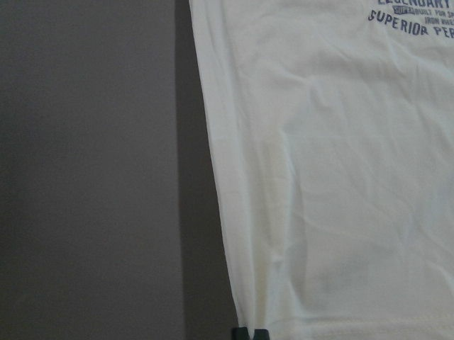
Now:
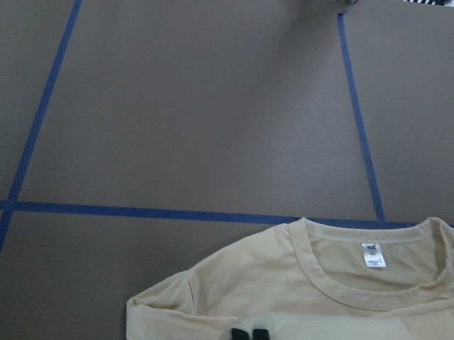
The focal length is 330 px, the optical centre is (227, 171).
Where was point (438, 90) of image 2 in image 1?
out of view
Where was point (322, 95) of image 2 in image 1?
out of view
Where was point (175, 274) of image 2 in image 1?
out of view
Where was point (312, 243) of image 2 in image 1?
out of view
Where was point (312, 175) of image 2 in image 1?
out of view
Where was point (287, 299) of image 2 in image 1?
out of view
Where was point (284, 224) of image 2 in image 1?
out of view
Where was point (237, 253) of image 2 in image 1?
out of view
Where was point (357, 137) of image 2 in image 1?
out of view
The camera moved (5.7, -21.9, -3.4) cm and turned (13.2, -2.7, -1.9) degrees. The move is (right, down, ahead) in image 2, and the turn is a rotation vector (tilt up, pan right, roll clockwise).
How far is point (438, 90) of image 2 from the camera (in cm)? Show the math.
Match in image 1: out of view, so can't triangulate
Estimated depth: about 47.4 cm
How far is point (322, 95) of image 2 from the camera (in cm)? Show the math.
Match in image 1: out of view, so can't triangulate
Estimated depth: about 44.8 cm
